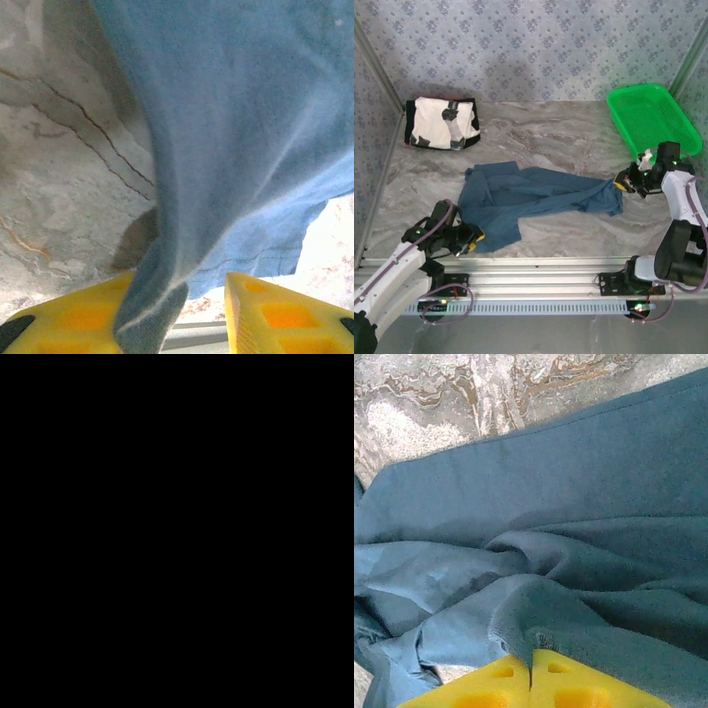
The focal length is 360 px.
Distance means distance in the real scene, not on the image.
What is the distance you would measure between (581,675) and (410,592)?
0.261 m

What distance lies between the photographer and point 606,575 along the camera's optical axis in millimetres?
195

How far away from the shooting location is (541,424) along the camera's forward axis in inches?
8.75

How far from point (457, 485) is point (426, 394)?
7.7 centimetres

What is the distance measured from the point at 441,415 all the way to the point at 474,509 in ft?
0.256

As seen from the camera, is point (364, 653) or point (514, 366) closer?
point (514, 366)

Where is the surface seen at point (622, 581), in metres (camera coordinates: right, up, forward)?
(0.049, -0.027, 0.193)

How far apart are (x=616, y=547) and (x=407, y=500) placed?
8.77 inches

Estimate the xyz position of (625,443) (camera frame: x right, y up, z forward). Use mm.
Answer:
(50, 46, 190)

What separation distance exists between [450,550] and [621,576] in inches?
5.57

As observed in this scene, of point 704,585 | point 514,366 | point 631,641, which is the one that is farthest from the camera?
point 514,366

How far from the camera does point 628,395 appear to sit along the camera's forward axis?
18.2 centimetres

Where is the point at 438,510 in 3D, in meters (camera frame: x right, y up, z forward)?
(-0.081, 0.019, 0.314)

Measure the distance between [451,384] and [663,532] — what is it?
0.615ft

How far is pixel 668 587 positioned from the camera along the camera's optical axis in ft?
0.576

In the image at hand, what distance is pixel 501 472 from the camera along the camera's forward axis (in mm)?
255

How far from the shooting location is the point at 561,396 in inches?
8.19

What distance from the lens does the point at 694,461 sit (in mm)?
169

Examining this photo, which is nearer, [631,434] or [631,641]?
[631,641]

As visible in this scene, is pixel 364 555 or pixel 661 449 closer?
pixel 661 449

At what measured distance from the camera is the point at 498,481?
0.260m

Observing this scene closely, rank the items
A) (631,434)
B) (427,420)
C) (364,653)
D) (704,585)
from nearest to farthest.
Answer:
(704,585) → (631,434) → (427,420) → (364,653)

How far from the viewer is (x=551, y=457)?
22.4 centimetres
